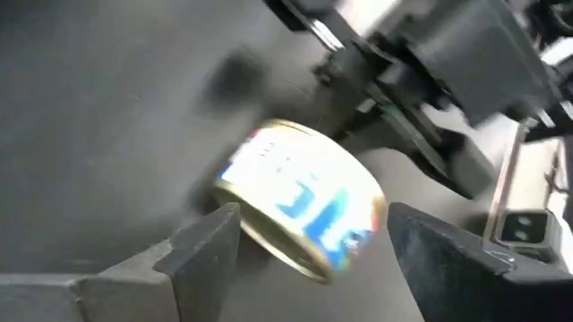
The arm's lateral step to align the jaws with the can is 2 mm left.
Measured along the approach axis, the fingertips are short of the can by 21 mm.
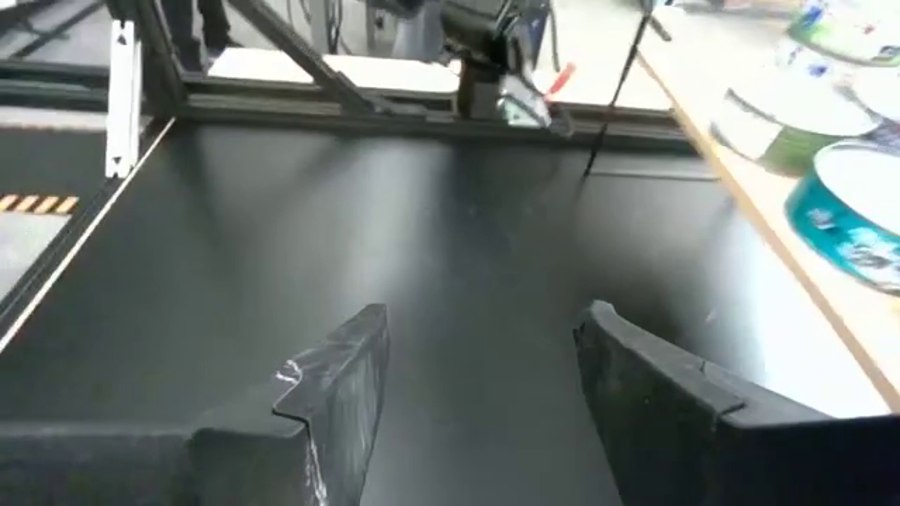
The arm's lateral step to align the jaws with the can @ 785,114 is 194 mm right.
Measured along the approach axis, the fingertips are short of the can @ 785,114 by 191 mm.
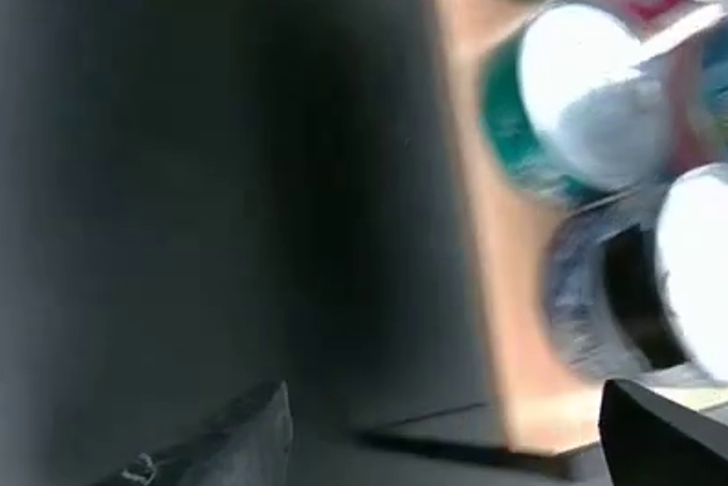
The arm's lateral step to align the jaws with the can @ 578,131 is 60 mm right.
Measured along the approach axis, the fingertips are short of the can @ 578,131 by 157 mm.
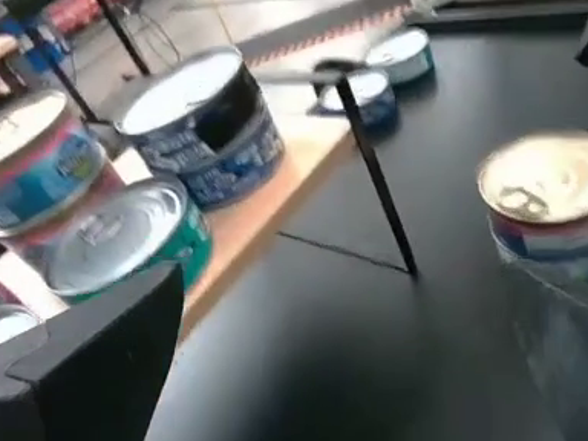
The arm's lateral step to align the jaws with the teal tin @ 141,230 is 93 mm left.
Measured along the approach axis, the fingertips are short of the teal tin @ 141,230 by 137 mm.
